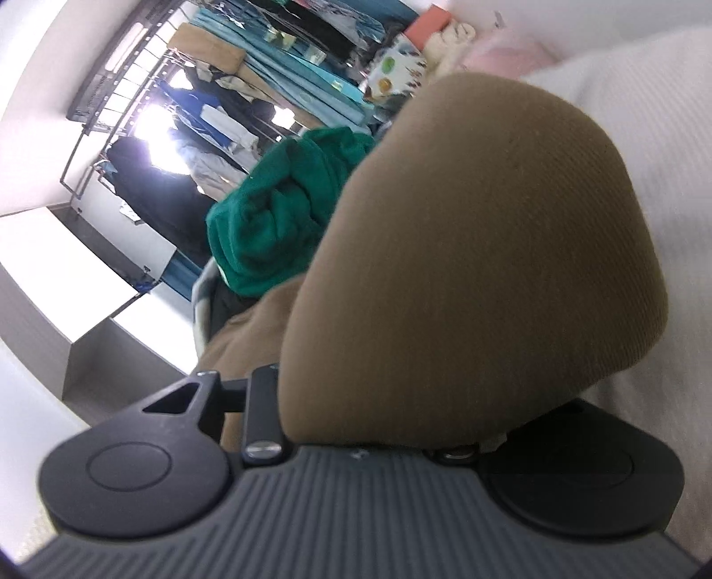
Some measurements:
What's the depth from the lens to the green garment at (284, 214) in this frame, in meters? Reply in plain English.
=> 0.33 metres.
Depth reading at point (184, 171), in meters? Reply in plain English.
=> I'd say 1.48 metres.
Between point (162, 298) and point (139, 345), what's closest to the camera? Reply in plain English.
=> Going with point (139, 345).
